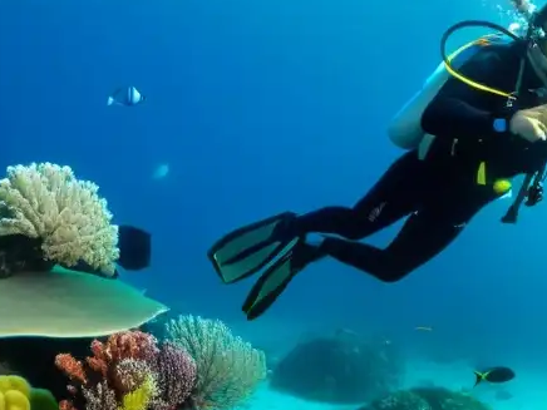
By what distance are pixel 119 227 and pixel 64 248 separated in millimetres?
1241

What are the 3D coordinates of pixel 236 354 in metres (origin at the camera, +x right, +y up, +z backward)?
(-0.24, -1.10, -5.11)

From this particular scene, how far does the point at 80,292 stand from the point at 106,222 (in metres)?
0.70

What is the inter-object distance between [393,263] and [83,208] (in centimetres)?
266

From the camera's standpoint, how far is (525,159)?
16.2ft

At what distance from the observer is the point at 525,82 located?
195 inches

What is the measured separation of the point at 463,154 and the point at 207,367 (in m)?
2.54

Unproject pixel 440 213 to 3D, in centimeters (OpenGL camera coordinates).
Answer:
(149, -8, -585)

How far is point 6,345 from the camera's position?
470cm

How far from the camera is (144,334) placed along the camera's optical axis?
15.0 ft

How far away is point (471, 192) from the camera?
18.1ft

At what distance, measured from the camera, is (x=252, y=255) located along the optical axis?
247 inches

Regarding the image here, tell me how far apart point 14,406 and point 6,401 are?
66 millimetres

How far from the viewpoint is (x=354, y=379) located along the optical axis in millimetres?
18797

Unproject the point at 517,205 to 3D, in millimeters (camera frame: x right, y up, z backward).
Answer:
(1945, 4, -5154)

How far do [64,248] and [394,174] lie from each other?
280cm

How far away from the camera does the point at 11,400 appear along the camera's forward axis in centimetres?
367

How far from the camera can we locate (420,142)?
19.0 ft
